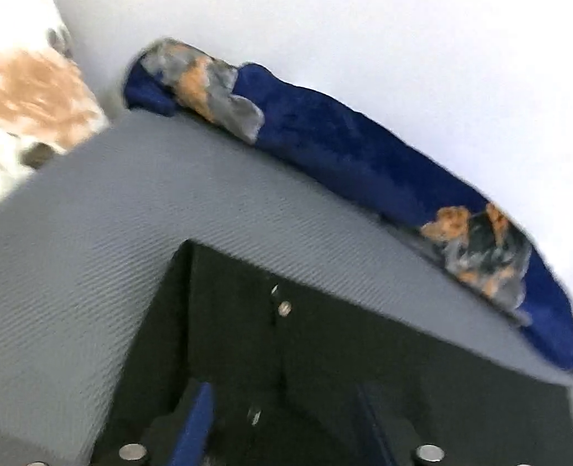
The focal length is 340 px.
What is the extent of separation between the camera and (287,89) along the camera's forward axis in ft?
1.33

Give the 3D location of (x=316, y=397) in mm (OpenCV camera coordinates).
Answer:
(24, 124, 238)

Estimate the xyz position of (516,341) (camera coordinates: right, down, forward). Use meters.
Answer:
(0.393, 0.163, 0.462)

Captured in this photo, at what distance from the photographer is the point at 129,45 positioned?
0.46 meters

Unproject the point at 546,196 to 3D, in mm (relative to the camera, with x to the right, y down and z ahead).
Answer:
(420, -83, 439)

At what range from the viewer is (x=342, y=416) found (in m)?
0.23

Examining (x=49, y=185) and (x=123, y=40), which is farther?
(x=123, y=40)

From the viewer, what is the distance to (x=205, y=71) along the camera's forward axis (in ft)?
1.27

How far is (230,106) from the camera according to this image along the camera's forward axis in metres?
0.39

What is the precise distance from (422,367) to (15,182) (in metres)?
0.44

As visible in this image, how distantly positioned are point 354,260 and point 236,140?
215mm

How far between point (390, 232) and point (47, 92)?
0.47m

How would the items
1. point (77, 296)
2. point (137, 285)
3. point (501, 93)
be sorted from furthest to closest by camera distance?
point (501, 93) → point (137, 285) → point (77, 296)

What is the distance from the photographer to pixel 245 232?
33.3cm

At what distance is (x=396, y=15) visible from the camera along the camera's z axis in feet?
1.22

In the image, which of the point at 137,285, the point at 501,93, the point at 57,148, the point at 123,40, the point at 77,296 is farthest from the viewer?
the point at 123,40

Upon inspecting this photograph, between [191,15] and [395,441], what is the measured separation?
1.775ft

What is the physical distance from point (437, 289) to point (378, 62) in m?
0.32

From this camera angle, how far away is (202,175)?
0.36 meters

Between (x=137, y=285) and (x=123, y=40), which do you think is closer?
(x=137, y=285)

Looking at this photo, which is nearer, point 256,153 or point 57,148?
point 57,148

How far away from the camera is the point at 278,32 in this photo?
1.375 feet

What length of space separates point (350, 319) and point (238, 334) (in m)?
0.12
